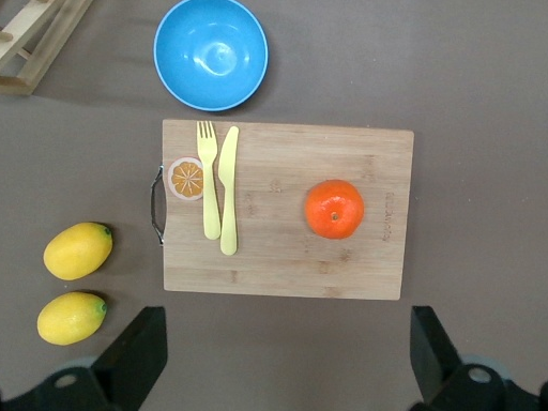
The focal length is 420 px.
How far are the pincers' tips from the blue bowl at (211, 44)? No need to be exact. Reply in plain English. The gap from the gripper tips to the blue bowl at (211, 44) is around 430 millimetres.
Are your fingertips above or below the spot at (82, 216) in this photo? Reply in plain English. In the photo, the fingertips are below the spot at (82, 216).
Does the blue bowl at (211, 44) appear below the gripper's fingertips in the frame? No.
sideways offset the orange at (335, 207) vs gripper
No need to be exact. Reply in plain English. For the fingers to line up with the orange at (335, 207), the hand should shift 33 millimetres right.
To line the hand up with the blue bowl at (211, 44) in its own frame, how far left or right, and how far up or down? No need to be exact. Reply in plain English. The alignment correction needed for the blue bowl at (211, 44) in the gripper frame is 122 millimetres left and 174 millimetres up.
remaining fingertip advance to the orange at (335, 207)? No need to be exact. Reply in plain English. The along-axis distance from the fingertips to the orange at (335, 207) works out to 331 millimetres.
